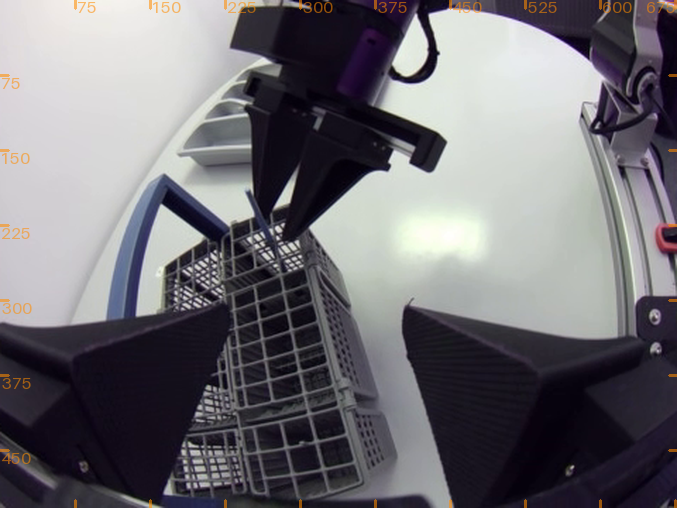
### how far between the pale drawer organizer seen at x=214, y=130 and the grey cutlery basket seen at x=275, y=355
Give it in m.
0.515

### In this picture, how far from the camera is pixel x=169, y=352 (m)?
0.067

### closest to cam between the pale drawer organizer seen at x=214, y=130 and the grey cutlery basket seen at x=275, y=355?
grey cutlery basket

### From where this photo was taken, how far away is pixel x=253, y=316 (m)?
0.231

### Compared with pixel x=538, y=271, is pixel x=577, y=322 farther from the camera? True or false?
False

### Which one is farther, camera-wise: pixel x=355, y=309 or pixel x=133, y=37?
pixel x=133, y=37

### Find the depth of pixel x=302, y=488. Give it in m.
0.156

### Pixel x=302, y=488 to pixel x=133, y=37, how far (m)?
0.933

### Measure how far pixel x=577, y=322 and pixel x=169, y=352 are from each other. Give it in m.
0.318

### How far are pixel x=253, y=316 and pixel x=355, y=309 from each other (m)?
0.126

